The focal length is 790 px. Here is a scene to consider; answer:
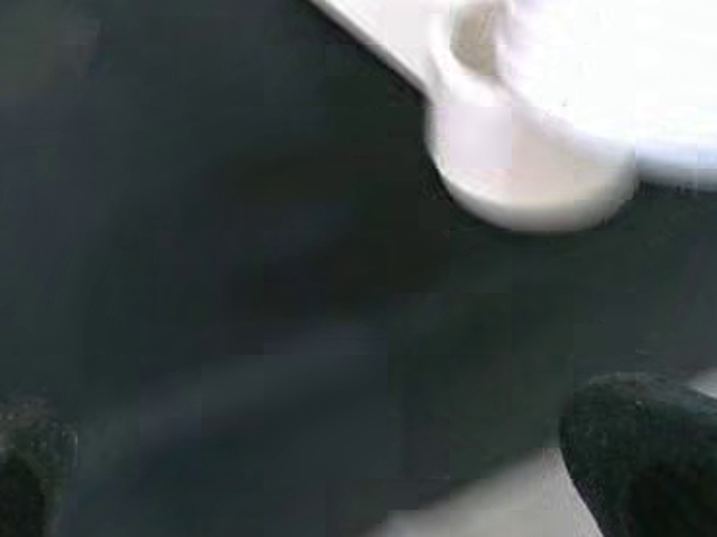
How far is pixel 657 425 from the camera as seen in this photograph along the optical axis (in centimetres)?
8.7

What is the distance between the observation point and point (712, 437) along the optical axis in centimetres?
8.0

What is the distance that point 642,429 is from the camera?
0.292 ft

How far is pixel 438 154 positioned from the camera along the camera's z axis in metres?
0.29

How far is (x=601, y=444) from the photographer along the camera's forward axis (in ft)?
0.31
